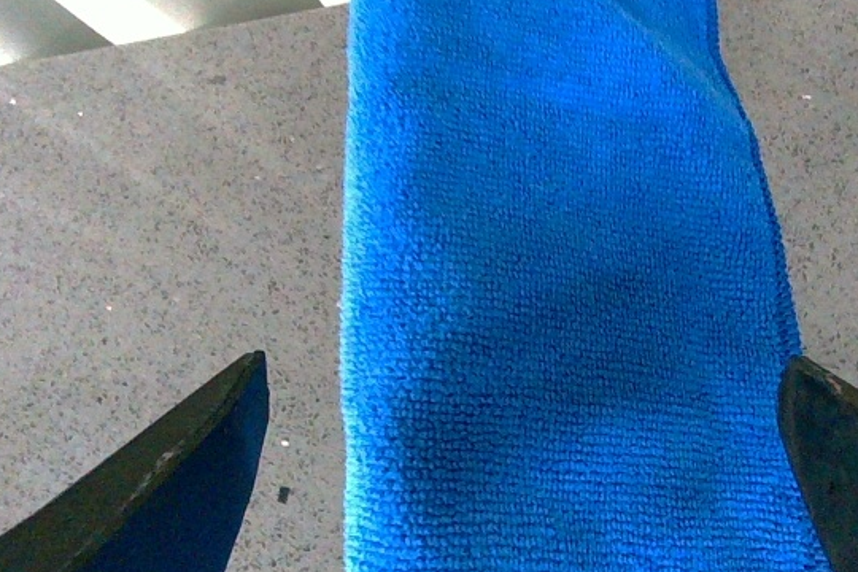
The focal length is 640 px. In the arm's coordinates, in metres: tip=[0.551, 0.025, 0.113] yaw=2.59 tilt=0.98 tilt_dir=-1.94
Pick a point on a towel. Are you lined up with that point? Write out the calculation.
Towel: pixel (568, 323)
Where the gripper would land if lowered straight down: (542, 414)
Error right in the image ≈ 0.006 m
Error up in the image ≈ 0.021 m
Image right, in the arm's axes = (cos(yaw), sin(yaw)) = (cos(2.59), sin(2.59)) = (-0.852, 0.524)
Image up, in the arm's axes = (-sin(yaw), cos(yaw)) = (-0.524, -0.852)
Move = error right * image right + error up * image up = 0.006 * (-0.852, 0.524) + 0.021 * (-0.524, -0.852) = (-0.016, -0.015) m
Goal = tip + move = (0.551, 0.025) + (-0.016, -0.015) = (0.535, 0.010) m
Length of the move = sqrt((-0.016)^2 + (-0.015)^2) = 0.022 m
Lined up (within 0.02 m)? 0.022 >= 0.02, so no
